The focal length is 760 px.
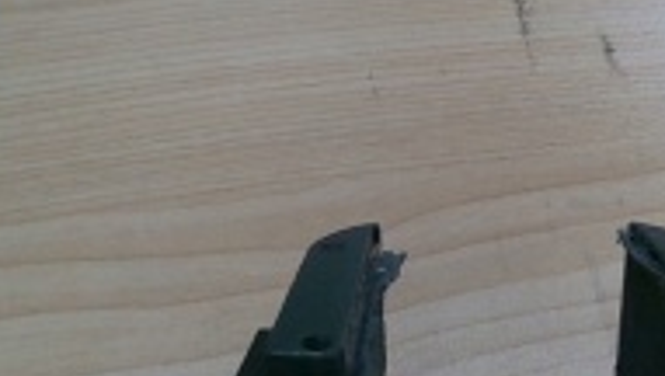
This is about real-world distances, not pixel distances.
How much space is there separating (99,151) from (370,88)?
0.070 metres

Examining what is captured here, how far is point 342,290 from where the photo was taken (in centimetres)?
8.6

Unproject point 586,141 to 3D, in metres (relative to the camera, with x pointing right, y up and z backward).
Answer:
(0.062, 0.012, -0.181)

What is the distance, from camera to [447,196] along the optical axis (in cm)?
17.6

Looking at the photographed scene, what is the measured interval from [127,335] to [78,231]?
0.104 ft

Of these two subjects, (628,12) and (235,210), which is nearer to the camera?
(235,210)

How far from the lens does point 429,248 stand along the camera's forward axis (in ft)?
0.551

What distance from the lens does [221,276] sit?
0.558 ft

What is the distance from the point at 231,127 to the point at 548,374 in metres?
0.100

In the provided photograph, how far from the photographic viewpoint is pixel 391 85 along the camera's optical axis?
200mm

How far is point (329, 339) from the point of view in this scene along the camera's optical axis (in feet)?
0.251

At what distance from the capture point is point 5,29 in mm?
229

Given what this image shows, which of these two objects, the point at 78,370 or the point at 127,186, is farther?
the point at 127,186

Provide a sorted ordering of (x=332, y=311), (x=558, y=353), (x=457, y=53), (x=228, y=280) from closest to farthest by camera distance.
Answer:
(x=332, y=311) < (x=558, y=353) < (x=228, y=280) < (x=457, y=53)

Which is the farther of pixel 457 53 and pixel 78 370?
pixel 457 53

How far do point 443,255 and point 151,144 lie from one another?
0.080 metres

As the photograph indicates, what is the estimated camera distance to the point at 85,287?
173mm

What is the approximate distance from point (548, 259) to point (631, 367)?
58 millimetres

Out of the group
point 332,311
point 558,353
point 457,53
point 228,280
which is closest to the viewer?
point 332,311

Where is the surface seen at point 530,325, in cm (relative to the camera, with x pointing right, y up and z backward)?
(4.2, -2.9, -15.3)

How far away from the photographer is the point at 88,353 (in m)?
0.163

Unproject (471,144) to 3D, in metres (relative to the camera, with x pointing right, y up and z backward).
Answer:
(0.034, 0.011, -0.184)

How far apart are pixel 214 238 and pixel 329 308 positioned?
9.8 cm
